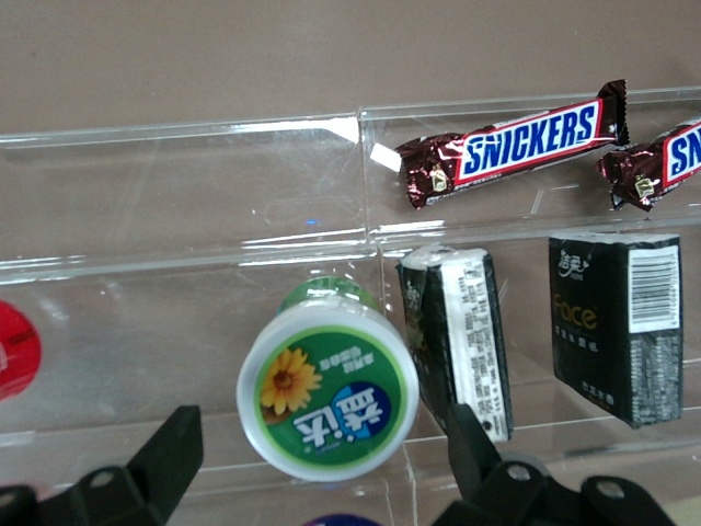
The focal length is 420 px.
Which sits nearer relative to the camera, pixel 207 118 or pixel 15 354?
pixel 15 354

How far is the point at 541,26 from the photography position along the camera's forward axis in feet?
0.943

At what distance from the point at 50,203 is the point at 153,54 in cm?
11.8

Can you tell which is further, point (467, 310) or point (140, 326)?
point (140, 326)

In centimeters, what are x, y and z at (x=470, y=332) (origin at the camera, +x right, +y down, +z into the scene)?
(4.2, 2.5, 15.5)

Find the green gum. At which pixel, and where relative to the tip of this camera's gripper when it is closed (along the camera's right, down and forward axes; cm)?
(329, 392), offset (0.2, -1.5, -3.0)

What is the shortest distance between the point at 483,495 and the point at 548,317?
0.242 meters

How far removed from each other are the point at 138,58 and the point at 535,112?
0.876 feet

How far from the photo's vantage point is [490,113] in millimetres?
289

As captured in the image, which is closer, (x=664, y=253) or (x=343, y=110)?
(x=664, y=253)

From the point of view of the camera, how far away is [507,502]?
85 millimetres

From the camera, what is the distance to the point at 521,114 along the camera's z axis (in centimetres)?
29.0

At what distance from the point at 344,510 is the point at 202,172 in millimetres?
237

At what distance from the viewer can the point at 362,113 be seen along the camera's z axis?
0.929 ft

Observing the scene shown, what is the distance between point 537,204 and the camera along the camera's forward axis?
29.4cm

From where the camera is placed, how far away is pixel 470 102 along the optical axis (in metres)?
0.288

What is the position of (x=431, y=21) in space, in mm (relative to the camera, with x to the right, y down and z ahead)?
(51, -163, 282)

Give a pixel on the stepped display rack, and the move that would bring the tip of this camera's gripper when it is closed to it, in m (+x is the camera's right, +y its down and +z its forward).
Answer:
[219,196], offset (-0.081, -0.098, 0.126)

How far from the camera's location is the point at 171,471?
11.6 centimetres
